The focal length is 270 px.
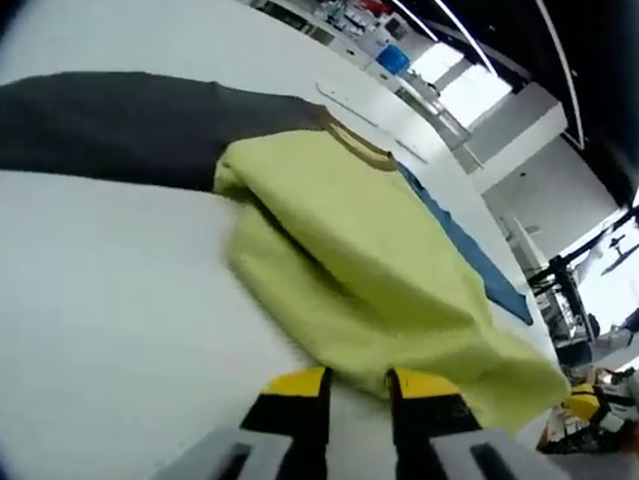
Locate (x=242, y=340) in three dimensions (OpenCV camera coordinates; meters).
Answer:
(-0.036, 0.043, 0.110)

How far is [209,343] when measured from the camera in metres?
0.100

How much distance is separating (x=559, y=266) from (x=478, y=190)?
3.943 m

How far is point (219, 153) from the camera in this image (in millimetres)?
164

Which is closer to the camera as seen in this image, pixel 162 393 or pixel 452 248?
pixel 162 393

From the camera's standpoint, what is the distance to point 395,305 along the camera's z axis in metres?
0.134

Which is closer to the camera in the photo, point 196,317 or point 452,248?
point 196,317

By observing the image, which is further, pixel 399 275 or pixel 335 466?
pixel 399 275

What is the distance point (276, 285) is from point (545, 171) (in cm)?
557.1

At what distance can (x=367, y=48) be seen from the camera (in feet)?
7.578

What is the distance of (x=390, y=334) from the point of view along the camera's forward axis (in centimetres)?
13.3

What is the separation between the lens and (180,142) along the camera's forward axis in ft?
0.483

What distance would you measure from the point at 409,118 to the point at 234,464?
35.63 inches

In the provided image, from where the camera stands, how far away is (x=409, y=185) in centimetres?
33.8

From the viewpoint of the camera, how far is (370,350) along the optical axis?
0.413 feet

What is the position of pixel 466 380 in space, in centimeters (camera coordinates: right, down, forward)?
(8.9, 8.7, 13.0)

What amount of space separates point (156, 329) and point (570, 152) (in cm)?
585.8
